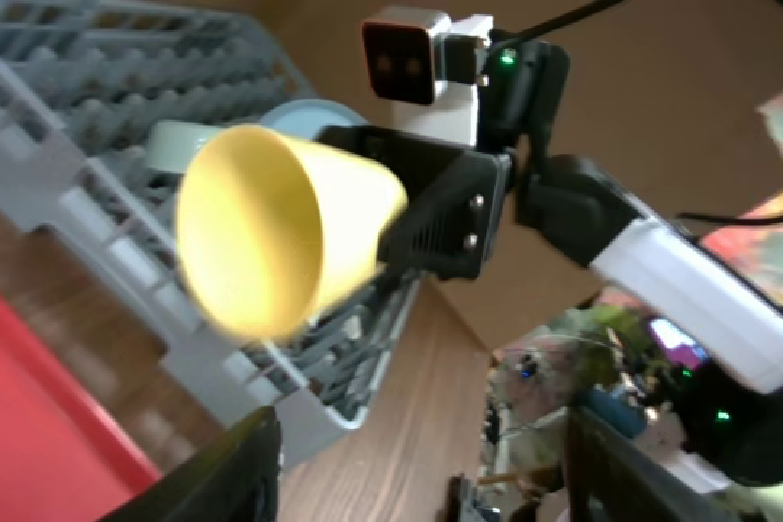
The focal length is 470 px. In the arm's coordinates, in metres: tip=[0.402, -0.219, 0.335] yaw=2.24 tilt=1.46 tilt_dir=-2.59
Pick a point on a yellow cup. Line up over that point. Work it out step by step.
Yellow cup: pixel (290, 203)
Spot straight below the gripper: below the image
Error right in the image ≈ -0.031 m
Error up in the image ≈ 0.106 m
Image right, in the arm's axes = (cos(yaw), sin(yaw)) = (cos(2.24), sin(2.24)) = (-0.620, 0.784)
Image up, in the arm's axes = (-sin(yaw), cos(yaw)) = (-0.784, -0.620)
Move = error right × image right + error up × image up = -0.031 × (-0.620, 0.784) + 0.106 × (-0.784, -0.620) = (-0.064, -0.090) m
Goal = tip + move = (0.402, -0.219) + (-0.064, -0.090) = (0.338, -0.309) m
Length of the move = √((-0.064)² + (-0.090)²) = 0.110 m
Lined up before the move (within 0.02 m)? 0.110 ≥ 0.02, so no
